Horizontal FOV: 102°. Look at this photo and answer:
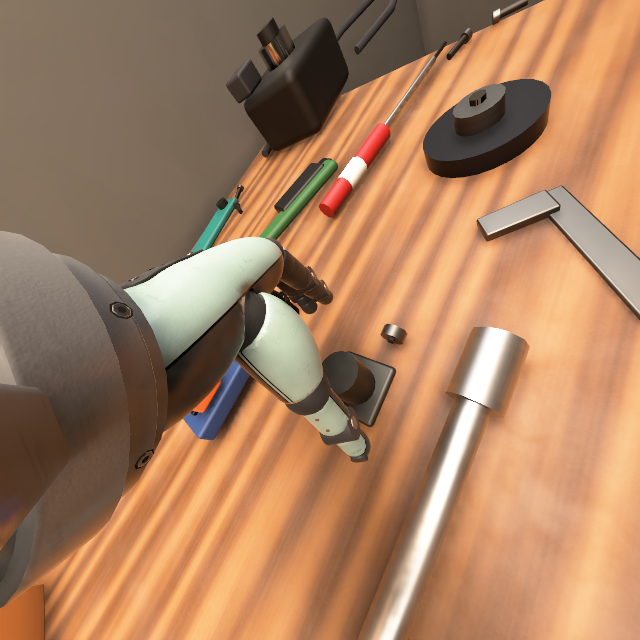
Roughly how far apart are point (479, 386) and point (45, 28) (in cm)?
80.3

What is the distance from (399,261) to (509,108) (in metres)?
0.195

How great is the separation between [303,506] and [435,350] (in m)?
0.173

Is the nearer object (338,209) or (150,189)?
(338,209)

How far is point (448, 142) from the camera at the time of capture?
295 mm

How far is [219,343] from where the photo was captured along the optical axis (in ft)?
0.231

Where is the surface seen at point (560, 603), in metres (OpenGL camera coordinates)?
(0.120, -0.142, -0.128)

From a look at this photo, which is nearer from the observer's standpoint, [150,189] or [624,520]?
[624,520]

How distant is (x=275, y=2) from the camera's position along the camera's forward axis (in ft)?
2.212

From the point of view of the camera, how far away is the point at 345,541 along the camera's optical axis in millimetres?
188

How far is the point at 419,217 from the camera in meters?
0.295

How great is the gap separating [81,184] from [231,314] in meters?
0.648

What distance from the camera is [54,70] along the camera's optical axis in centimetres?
43.6

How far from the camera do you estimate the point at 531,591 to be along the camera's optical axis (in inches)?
5.28

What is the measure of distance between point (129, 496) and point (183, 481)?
0.110 m

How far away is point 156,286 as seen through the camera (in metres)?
0.068

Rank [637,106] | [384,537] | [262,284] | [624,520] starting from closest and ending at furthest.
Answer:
[262,284]
[624,520]
[384,537]
[637,106]

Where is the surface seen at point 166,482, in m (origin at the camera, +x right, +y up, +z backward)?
(-0.189, -0.200, -0.314)

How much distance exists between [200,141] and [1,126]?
12.88 inches

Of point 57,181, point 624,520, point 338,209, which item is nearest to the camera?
point 624,520

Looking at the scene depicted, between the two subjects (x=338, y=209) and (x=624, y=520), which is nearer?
(x=624, y=520)

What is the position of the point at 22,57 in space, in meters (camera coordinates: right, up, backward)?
(-0.478, 0.422, -0.411)

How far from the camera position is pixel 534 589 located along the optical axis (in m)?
0.134
